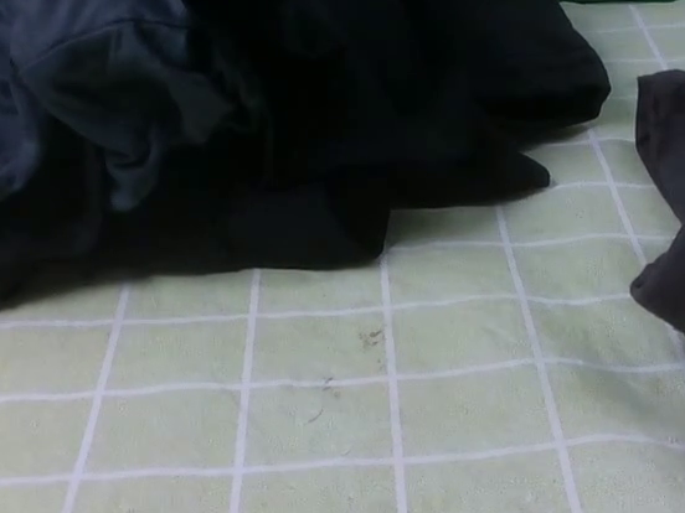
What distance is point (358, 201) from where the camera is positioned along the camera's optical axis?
16.18 inches

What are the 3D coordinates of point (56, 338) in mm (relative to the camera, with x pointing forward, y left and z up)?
(389, 99, -29)

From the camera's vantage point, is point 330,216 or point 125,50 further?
point 330,216

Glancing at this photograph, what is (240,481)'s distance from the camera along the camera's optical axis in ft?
1.066

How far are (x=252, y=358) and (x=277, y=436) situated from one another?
0.133ft

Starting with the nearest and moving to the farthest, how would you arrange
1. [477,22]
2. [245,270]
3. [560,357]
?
[560,357] < [245,270] < [477,22]

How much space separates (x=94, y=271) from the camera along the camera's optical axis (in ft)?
1.390

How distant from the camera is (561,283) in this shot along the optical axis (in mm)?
403

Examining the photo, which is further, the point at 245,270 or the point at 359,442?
the point at 245,270

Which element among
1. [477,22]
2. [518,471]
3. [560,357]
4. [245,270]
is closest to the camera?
[518,471]

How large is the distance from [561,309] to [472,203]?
0.256 feet

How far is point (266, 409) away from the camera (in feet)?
1.152

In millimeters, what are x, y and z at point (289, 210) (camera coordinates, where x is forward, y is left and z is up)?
(406, 19, 17)

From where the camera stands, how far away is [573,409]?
0.343 metres

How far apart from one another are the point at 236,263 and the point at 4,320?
0.278 feet

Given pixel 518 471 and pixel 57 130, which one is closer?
pixel 518 471

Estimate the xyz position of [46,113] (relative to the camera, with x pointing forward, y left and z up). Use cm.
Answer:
(37.2, 9.6, 4.7)

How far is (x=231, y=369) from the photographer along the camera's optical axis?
0.369 m

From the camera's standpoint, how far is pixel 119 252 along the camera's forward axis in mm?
408

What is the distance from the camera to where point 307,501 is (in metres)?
0.316

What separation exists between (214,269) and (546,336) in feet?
0.417

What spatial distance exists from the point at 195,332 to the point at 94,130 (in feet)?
0.248

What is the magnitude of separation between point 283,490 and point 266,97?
13.5 cm
